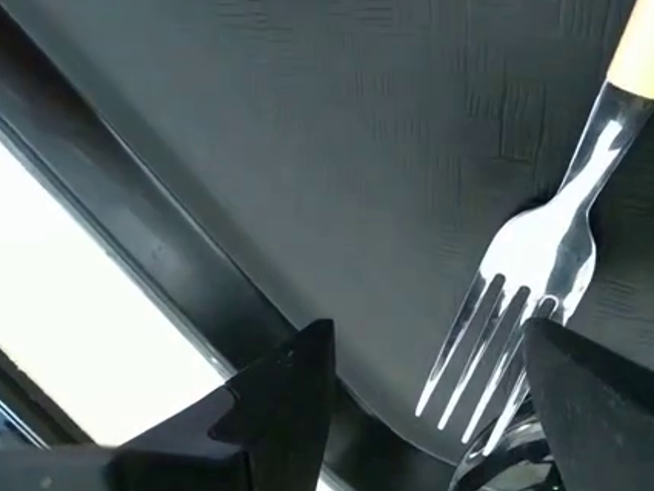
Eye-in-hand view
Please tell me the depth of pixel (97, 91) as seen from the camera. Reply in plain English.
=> The estimated depth of pixel (97, 91) from the camera is 16.7 cm.
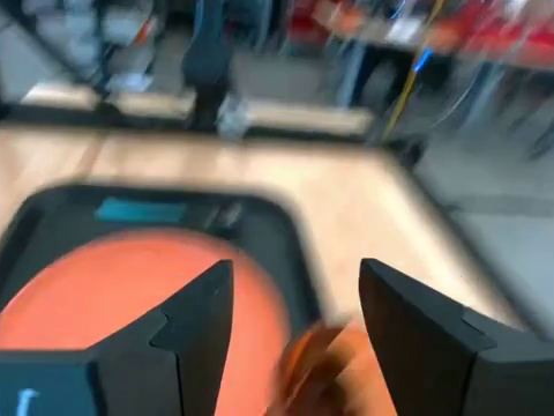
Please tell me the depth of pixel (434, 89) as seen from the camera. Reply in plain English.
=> The estimated depth of pixel (434, 89) from the camera is 368.3 cm.
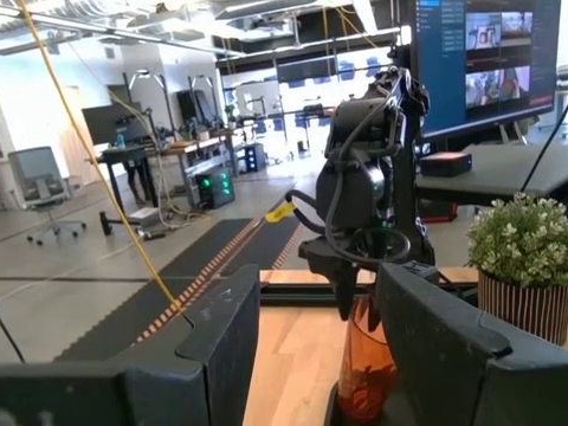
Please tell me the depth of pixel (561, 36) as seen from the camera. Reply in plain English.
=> The estimated depth of pixel (561, 36) from the camera is 123.7 cm.
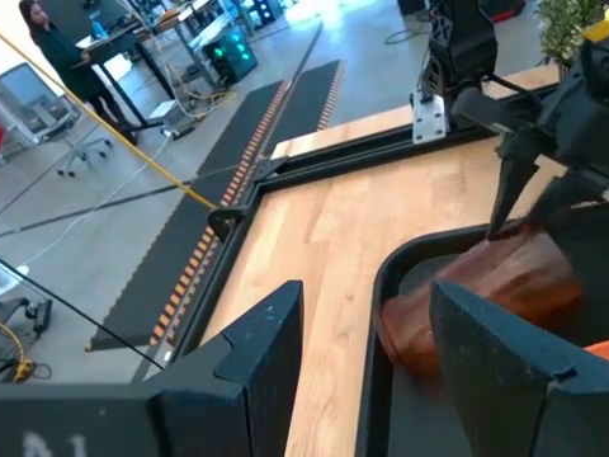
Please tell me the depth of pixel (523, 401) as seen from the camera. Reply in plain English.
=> The estimated depth of pixel (523, 401) from the camera is 6.2 cm.
